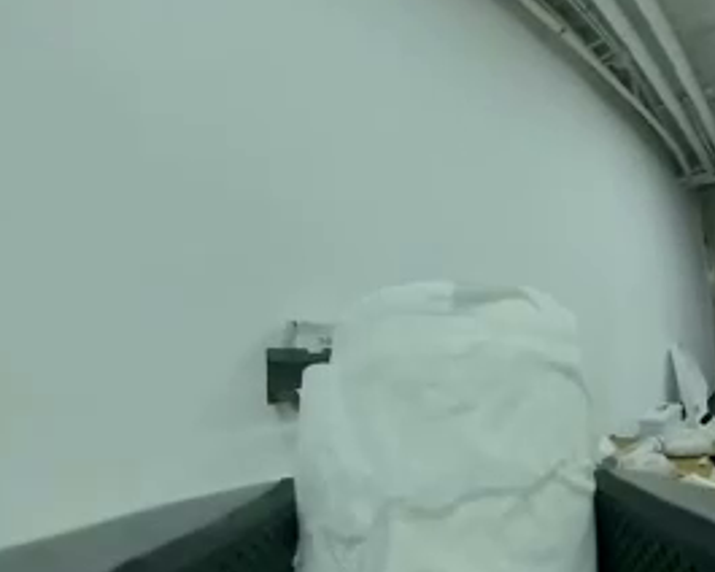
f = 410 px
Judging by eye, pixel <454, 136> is 3.6 feet from the camera.
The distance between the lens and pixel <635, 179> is 6.5 feet.
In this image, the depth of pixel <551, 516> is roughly 0.2 feet.
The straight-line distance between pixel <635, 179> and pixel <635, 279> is 2.2 feet.
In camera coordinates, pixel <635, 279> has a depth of 5.8 feet.
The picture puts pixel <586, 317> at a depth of 4.6 feet.
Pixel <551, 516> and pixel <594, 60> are 7.4 feet apart.
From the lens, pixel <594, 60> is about 5.3 feet away.
